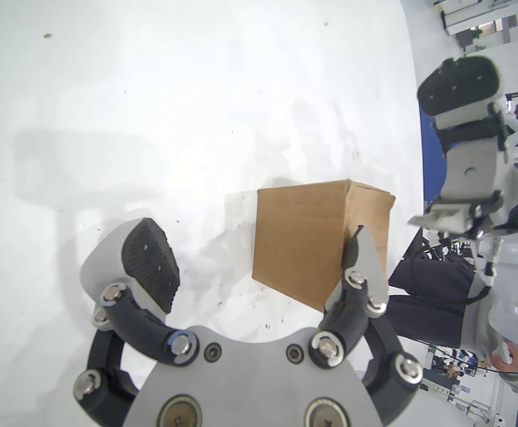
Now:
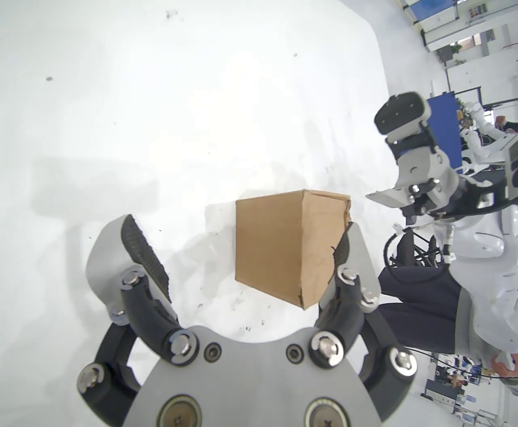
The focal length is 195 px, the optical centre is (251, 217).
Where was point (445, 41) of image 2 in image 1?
[466, 24]
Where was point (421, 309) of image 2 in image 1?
[428, 303]
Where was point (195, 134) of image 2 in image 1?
[216, 110]
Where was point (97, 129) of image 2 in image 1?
[103, 100]
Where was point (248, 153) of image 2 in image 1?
[273, 135]
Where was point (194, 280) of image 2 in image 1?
[212, 276]
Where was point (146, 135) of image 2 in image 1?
[160, 109]
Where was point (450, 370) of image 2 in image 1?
[447, 361]
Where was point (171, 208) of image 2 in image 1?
[189, 196]
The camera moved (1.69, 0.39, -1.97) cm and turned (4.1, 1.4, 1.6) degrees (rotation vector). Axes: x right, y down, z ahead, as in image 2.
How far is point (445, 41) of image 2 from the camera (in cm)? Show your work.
In image 1: (466, 24)
Lens distortion: too large to triangulate
Estimated depth ≈ 397.5 cm
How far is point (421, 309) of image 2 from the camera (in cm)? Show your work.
In image 1: (428, 303)
Lens distortion: too large to triangulate
Estimated depth ≈ 79.9 cm
